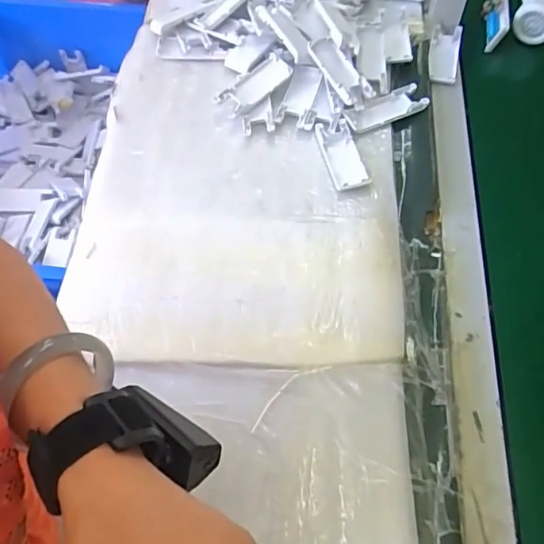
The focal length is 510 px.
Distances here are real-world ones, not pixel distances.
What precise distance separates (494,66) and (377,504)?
66.6cm

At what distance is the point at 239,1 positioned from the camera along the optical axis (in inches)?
27.78

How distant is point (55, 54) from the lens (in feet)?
3.134

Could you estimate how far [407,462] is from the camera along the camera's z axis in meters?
0.455

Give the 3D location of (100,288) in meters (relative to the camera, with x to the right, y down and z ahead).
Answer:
(-0.177, 0.017, 0.528)

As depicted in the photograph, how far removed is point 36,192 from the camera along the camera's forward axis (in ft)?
2.769

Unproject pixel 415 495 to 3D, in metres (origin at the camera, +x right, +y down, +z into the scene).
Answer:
(0.124, 0.193, 0.442)

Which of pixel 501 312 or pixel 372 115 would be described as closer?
pixel 372 115

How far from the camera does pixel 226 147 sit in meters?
0.631

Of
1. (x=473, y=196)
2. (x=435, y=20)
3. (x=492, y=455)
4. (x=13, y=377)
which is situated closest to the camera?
(x=13, y=377)

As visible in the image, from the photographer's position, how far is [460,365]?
19.64 inches

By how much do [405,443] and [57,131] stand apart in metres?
0.831

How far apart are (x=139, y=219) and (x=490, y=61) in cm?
58.3

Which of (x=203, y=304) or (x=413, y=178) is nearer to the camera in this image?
(x=203, y=304)

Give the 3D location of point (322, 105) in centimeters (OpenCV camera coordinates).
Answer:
(6.4, -21.1, 64.8)

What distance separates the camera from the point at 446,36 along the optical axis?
730 millimetres

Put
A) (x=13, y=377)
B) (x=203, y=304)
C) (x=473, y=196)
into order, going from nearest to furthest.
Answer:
(x=13, y=377) → (x=203, y=304) → (x=473, y=196)

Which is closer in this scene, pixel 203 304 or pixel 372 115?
pixel 203 304

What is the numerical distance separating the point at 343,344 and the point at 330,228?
137mm

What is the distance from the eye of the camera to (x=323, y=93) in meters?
0.656

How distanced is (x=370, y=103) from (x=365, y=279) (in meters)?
0.253

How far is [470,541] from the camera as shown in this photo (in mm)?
423

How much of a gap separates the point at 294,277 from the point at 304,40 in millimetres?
337
